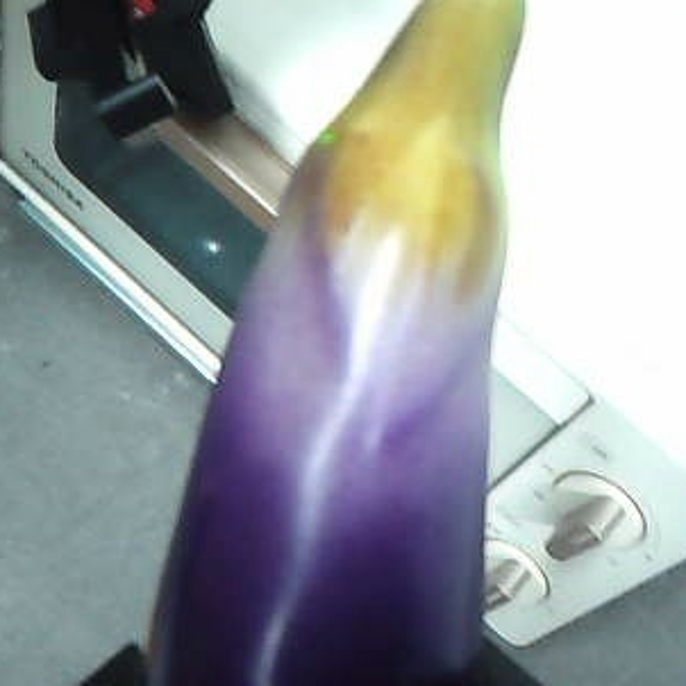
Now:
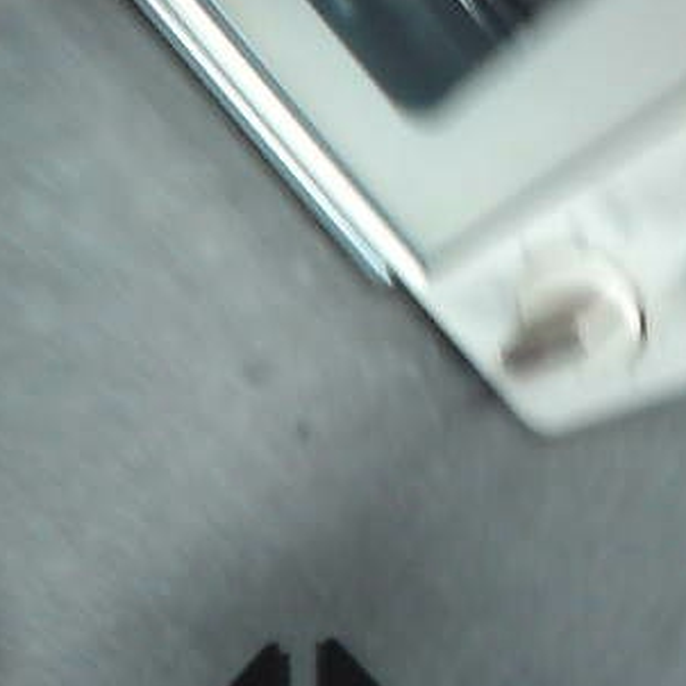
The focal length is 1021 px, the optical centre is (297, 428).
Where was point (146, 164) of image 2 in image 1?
hidden
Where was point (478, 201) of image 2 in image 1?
hidden
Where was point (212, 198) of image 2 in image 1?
hidden
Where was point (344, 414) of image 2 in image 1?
hidden
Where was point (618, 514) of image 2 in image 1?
out of view
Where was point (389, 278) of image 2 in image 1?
hidden
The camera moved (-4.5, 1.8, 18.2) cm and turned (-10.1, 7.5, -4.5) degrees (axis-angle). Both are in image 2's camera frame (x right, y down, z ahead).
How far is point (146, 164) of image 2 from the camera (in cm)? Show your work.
Same point in image 1: hidden, so can't triangulate
Estimated depth ≈ 32.2 cm
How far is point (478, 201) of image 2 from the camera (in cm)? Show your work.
Same point in image 1: hidden, so can't triangulate
Estimated depth ≈ 27.7 cm
